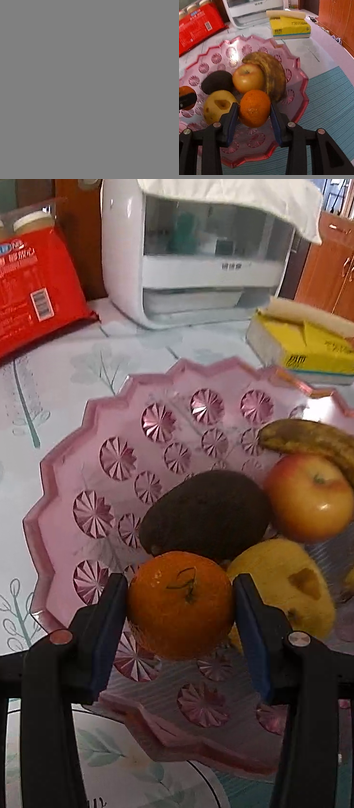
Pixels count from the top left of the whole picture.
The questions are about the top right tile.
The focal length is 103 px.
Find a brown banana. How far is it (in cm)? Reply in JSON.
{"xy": [270, 70], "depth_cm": 17.4}
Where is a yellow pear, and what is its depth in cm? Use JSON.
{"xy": [218, 107], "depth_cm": 15.3}
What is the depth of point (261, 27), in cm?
39.8
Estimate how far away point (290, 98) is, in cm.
15.3
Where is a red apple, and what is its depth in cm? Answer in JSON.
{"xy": [248, 78], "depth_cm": 18.0}
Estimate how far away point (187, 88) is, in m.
0.156
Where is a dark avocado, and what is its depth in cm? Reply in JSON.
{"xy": [217, 82], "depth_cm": 19.9}
